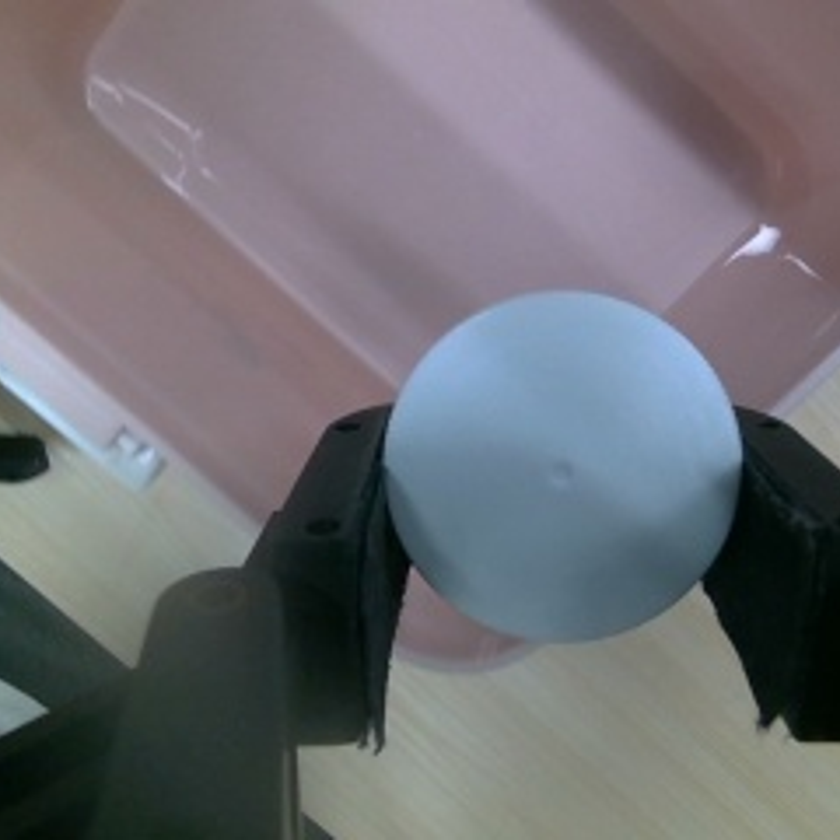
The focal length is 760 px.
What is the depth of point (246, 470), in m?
0.168
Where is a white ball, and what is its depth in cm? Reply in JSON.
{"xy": [561, 439], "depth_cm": 8.3}
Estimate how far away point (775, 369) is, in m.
0.154
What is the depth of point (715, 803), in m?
0.313
